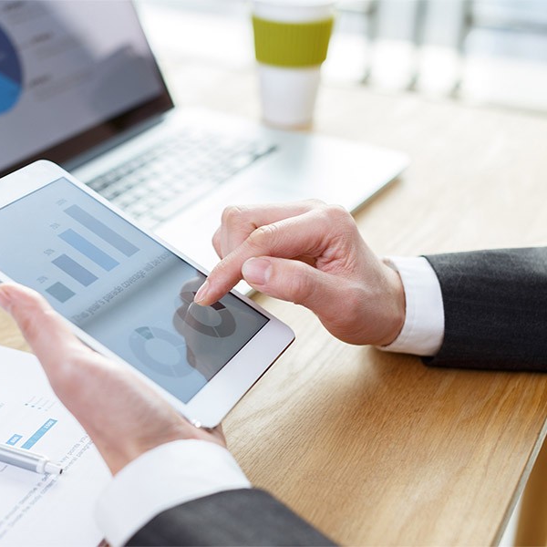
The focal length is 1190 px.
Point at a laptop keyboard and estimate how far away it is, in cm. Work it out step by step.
Pixel: (177, 172)
Endpoints: (106, 198), (270, 143)
Span in pixels = √((270 − 106)² + (198 − 143)²) = 173 px
Real span ≈ 14.7 cm
Depth = focal length × real span / span in pixels = 1190 × 14.7 / 173 = 101.1 cm
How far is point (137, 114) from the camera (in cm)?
109.2
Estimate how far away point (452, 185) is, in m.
1.023
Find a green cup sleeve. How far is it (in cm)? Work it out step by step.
Pixel: (292, 42)
Endpoints: (255, 43), (328, 41)
Span in pixels = √((328 − 255)² + (43 − 41)²) = 73 px
Real span ≈ 6.7 cm
Depth = focal length × real span / span in pixels = 1190 × 6.7 / 73 = 109.2 cm
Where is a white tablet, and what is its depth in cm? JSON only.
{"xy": [114, 286], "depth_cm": 74.1}
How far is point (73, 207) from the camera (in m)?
0.772
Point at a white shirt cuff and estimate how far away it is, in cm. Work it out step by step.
Pixel: (419, 308)
Endpoints: (416, 256), (421, 355)
Span in pixels = √((421 − 416)² + (355 − 256)²) = 99 px
Real span ≈ 6.6 cm
Depth = focal length × real span / span in pixels = 1190 × 6.6 / 99 = 79.3 cm
